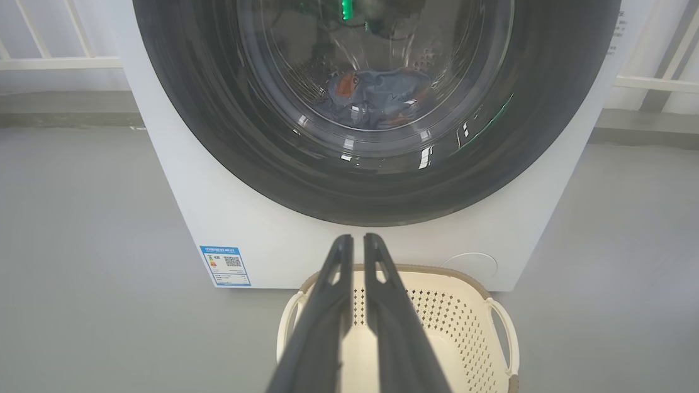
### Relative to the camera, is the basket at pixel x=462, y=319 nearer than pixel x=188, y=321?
yep

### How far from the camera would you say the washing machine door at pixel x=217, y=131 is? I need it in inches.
14.7 inches

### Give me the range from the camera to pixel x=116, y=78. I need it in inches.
44.4 inches

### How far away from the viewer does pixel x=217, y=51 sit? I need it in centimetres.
36.1 centimetres

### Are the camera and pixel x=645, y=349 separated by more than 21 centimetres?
yep

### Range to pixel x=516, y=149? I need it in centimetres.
37.7 centimetres

